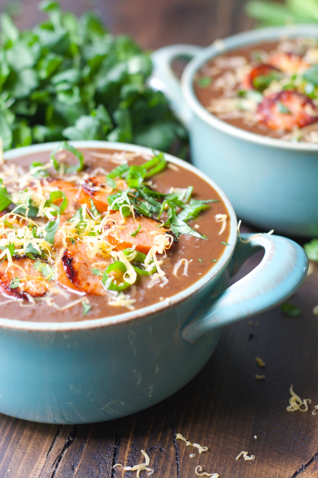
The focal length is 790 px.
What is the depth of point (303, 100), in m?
0.474
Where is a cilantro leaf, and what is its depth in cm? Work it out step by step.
Position in the image: (182, 227)
Edges: (170, 220), (206, 238)
Size in pixels = √((206 − 170)² + (238 − 220)²) = 40 px
Physical size ≈ 1.9 cm
Distance = focal length × physical size / size in pixels = 790 × 1.9 / 40 = 37.5 cm
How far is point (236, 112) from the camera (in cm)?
48.7
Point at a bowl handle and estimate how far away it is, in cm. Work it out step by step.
Position in the image: (253, 285)
Edges: (186, 339), (300, 246)
Size in pixels = √((300 − 186)² + (339 − 246)²) = 147 px
Physical size ≈ 6.4 cm
Distance = focal length × physical size / size in pixels = 790 × 6.4 / 147 = 34.4 cm
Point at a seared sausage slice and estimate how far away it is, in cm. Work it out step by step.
Position in the image: (131, 228)
Edges: (106, 229), (172, 234)
Size in pixels = √((172 − 106)² + (234 − 229)²) = 66 px
Physical size ≈ 3.1 cm
Distance = focal length × physical size / size in pixels = 790 × 3.1 / 66 = 37.1 cm
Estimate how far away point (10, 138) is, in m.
0.482
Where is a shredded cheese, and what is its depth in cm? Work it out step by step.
Position in the image: (254, 235)
Edges: (238, 234), (270, 234)
Size in pixels = 270 − 238 = 32 px
Physical size ≈ 1.6 cm
Distance = focal length × physical size / size in pixels = 790 × 1.6 / 32 = 39.5 cm
